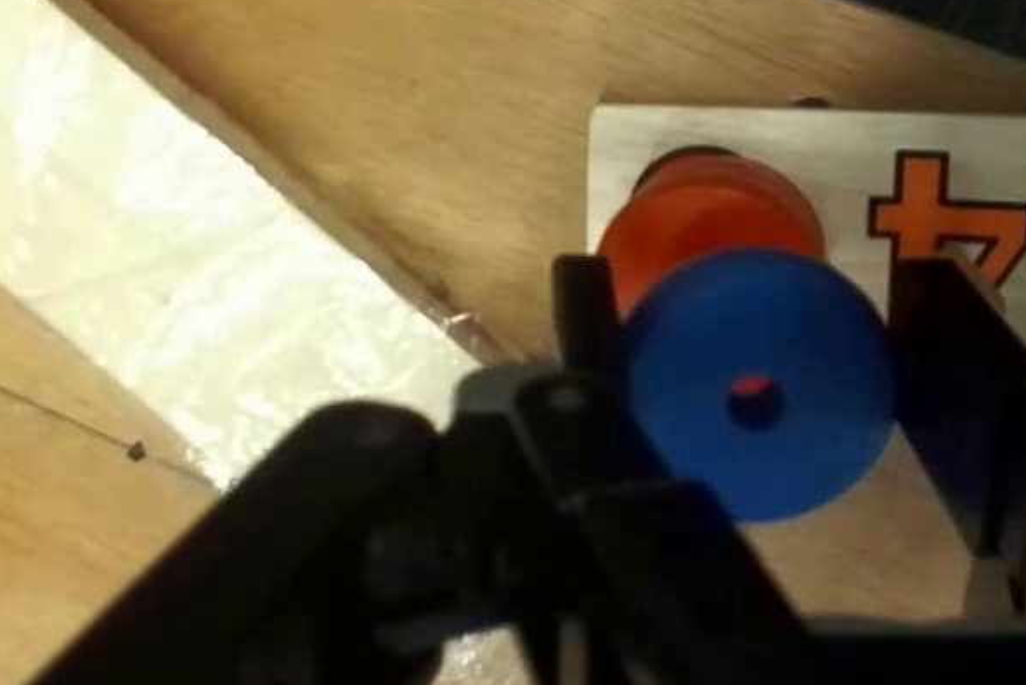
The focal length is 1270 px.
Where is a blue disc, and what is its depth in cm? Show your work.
Position in the image: (758, 354)
Opposite edges: (688, 264), (841, 491)
Size in the image = sqrt((841 - 688)^2 + (491 - 264)^2) = 274 px
True size: about 3.6 cm
Depth = focal length * true size / size in the image = 1270 * 3.6 / 274 = 16.7 cm
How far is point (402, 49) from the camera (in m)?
0.257
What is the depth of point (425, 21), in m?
0.256
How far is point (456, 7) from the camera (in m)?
0.254
